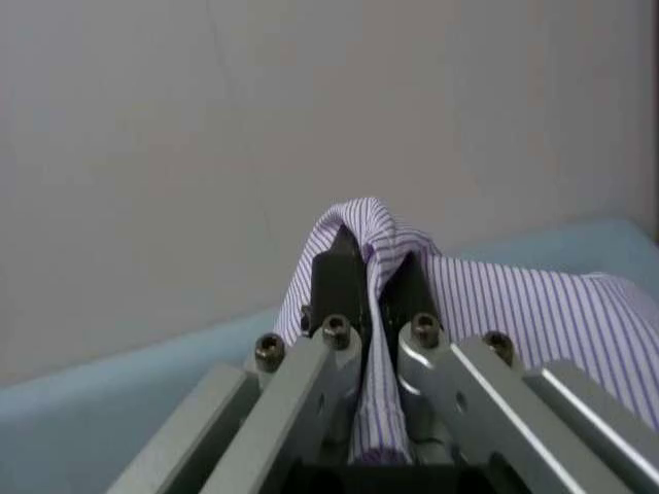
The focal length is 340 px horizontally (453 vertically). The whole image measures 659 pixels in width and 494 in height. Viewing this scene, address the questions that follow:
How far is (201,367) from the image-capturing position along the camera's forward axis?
30.50 inches

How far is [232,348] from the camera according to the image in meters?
0.74
